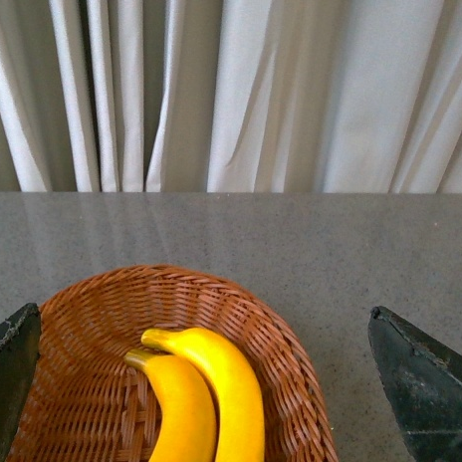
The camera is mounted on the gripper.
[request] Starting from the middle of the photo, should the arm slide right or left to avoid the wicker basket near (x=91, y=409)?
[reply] right
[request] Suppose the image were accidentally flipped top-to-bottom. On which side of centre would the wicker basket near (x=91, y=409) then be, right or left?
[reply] left
